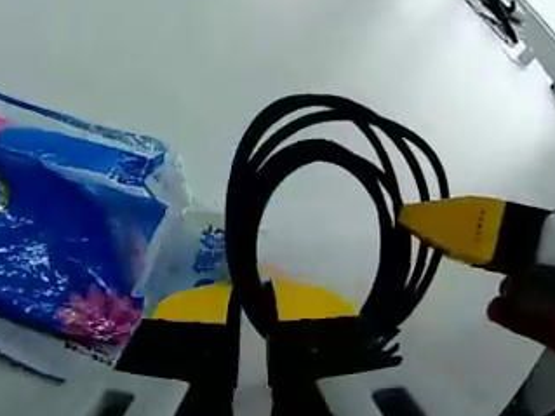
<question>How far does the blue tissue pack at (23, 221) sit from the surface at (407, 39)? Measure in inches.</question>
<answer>I'd say 22 inches.</answer>
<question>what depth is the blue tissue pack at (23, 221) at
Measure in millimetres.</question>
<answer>136 millimetres, roughly.</answer>
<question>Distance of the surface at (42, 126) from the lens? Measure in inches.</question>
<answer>The camera is 6 inches from the surface at (42, 126).</answer>
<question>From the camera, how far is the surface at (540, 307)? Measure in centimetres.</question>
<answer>Its depth is about 12 centimetres.</answer>
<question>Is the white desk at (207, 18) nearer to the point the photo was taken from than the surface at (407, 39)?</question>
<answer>Yes</answer>
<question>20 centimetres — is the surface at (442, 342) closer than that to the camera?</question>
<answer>No</answer>
